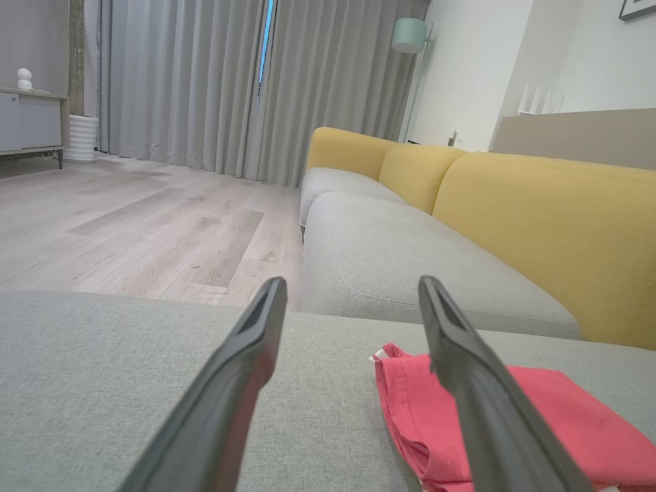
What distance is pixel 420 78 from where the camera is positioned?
10.357ft

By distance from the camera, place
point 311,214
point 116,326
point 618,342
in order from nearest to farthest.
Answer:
point 116,326
point 618,342
point 311,214

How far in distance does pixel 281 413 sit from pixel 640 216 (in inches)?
31.58

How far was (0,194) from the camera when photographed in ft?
5.562

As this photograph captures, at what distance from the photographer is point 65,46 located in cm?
263.6

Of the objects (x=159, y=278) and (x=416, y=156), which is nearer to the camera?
(x=159, y=278)

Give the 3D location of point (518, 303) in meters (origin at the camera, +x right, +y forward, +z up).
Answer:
(0.387, 0.648, -0.117)

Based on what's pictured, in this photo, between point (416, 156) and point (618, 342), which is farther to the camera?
point (416, 156)

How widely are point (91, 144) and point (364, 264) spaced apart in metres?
2.971

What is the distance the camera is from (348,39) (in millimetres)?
3291

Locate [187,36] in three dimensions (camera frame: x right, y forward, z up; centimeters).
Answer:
(-129.1, 318.3, 193.3)

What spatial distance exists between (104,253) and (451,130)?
214.8cm

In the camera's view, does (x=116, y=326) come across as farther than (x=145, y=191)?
No

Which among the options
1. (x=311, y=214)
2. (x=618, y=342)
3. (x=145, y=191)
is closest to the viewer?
(x=618, y=342)

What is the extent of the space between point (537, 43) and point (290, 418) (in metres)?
2.113

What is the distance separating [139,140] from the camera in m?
3.397

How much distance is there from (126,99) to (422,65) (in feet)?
9.303

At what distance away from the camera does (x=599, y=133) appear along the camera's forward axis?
1.098 m

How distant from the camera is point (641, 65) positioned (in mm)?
1227

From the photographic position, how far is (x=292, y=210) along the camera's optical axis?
259.8cm

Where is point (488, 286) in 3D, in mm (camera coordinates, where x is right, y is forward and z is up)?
(338, 680, -85)

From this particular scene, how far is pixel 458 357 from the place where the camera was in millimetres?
72

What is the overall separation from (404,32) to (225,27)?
65.07 inches
